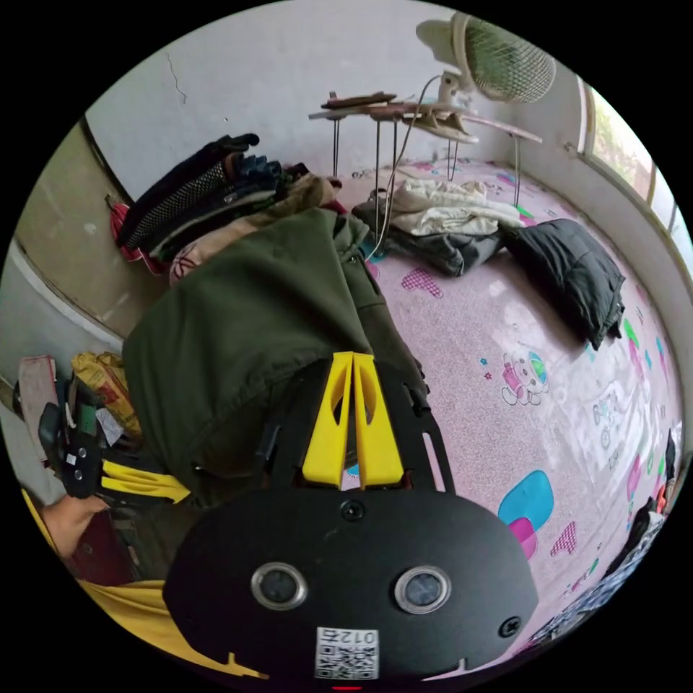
Checking: how far is pixel x=511, y=286 from pixel x=440, y=321?
a: 13.5 centimetres
b: 22.1 centimetres
b
Find the depth of pixel x=440, y=321.
a: 33.7 centimetres
b: 73.6 centimetres
a
I want to know how far pixel x=479, y=219 is from the camera.
a: 33.3 centimetres
b: 50.3 centimetres
a
What's the camera depth reading for pixel x=213, y=248?
a: 36.0 centimetres
b: 97.0 centimetres
c: 59.1 centimetres
d: 159.2 centimetres
a
Estimate the distance from the camera to pixel x=511, y=286.
a: 60.4 centimetres
b: 177.8 centimetres
c: 103.6 centimetres
d: 35.2 centimetres
d
i need the depth for pixel x=486, y=208
a: 53.1 centimetres
b: 20.5 centimetres
c: 33.0 centimetres
c
So how far away from us is pixel x=419, y=247 in this picture?
a: 151.6 centimetres
b: 304.8 centimetres
c: 75.4 centimetres
d: 37.5 centimetres
d
Say how far pixel x=479, y=219 is from pixel x=419, y=247.
a: 16.4 centimetres
b: 8.3 centimetres
a
